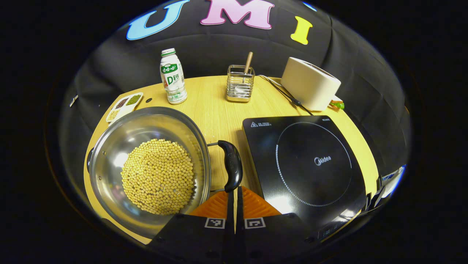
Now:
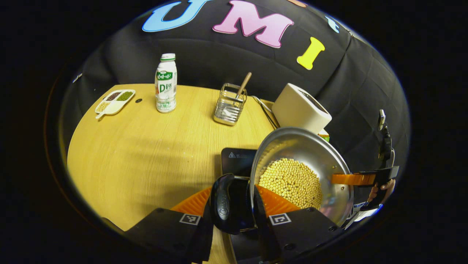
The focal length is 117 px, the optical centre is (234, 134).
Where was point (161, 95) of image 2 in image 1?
[170, 87]
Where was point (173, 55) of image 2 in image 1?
[173, 49]
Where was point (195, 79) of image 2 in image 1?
[197, 72]
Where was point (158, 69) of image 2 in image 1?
[162, 64]
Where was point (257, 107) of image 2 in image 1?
[266, 84]
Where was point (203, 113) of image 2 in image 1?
[216, 96]
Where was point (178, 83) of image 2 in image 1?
[184, 75]
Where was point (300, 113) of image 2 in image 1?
[309, 81]
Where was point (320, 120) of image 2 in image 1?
[330, 84]
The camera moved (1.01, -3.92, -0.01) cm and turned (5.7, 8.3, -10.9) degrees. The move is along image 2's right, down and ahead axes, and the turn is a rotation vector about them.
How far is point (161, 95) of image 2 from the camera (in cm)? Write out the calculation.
In image 1: (170, 87)
Lens distortion: too large to triangulate
Estimated depth ≈ 26.5 cm
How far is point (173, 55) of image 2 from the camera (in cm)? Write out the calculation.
In image 1: (173, 49)
Lens distortion: too large to triangulate
Estimated depth ≈ 19.9 cm
